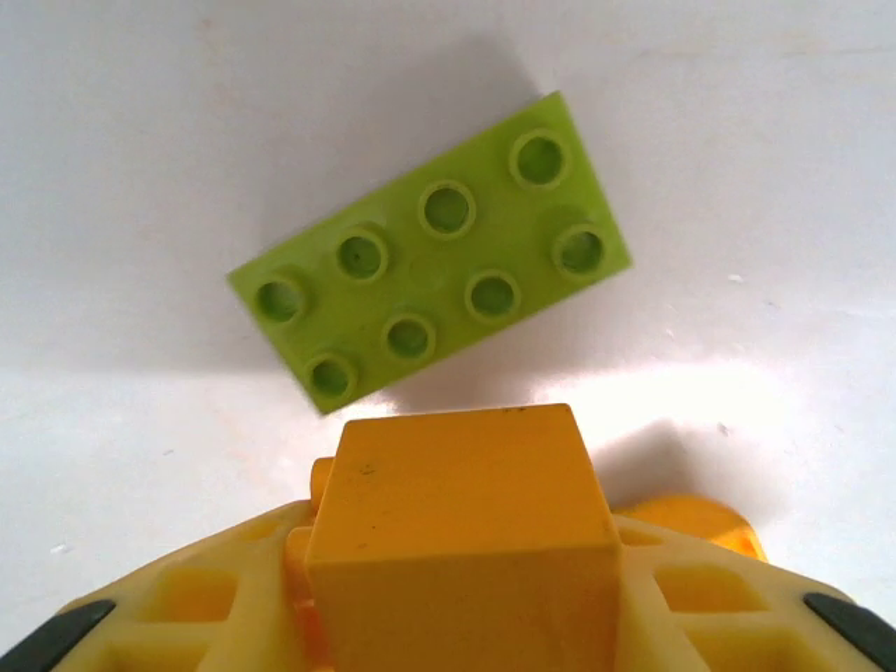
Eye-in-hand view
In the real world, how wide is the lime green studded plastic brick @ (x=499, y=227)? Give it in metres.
Just about 0.030 m.
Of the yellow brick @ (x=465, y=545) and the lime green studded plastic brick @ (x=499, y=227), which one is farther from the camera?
The farther one is the lime green studded plastic brick.
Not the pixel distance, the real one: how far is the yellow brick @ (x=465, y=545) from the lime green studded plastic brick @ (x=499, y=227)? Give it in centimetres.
They're about 5.0 cm apart.
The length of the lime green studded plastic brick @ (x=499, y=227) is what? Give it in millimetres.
I make the lime green studded plastic brick @ (x=499, y=227) about 61 mm.
